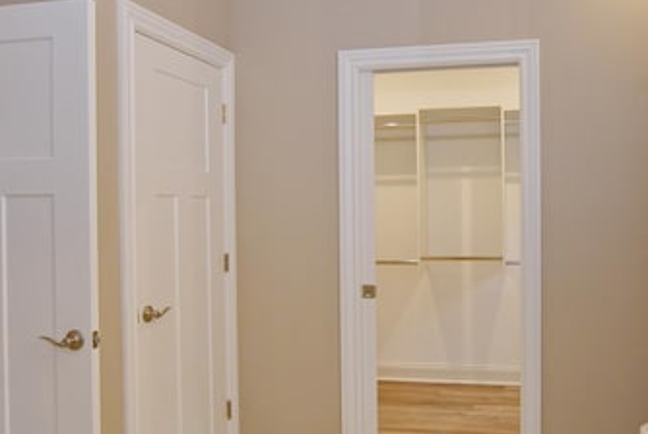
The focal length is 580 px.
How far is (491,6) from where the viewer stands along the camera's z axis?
269 centimetres

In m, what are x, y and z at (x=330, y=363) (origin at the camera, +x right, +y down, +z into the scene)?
(0.05, 0.74, 2.98)

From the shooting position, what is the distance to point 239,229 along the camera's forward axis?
3123 mm

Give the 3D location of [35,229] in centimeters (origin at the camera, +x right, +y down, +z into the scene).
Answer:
(-95, 4, 215)

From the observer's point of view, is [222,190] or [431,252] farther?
[431,252]

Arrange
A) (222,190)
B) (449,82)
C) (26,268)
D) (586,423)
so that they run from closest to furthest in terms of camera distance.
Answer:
(26,268) → (586,423) → (222,190) → (449,82)

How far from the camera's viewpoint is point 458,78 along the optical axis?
14.3 feet

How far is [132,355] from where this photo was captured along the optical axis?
2.37 m

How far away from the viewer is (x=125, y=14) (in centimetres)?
234

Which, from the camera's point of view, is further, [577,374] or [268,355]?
[268,355]

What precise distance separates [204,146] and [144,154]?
0.46m

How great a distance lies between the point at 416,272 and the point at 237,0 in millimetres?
2486

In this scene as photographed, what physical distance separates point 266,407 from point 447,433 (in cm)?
118

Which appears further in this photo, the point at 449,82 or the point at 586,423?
the point at 449,82

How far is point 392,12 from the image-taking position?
9.34 feet

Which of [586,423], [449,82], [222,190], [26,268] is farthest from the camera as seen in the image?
[449,82]

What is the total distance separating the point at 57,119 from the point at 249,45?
1249mm

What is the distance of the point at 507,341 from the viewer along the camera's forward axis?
4.36 meters

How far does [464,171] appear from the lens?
4477 millimetres

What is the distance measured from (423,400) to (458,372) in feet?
1.55

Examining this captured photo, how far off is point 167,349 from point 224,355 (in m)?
0.47

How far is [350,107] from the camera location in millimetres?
2913

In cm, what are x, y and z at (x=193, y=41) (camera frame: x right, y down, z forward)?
(-57, -79, 274)
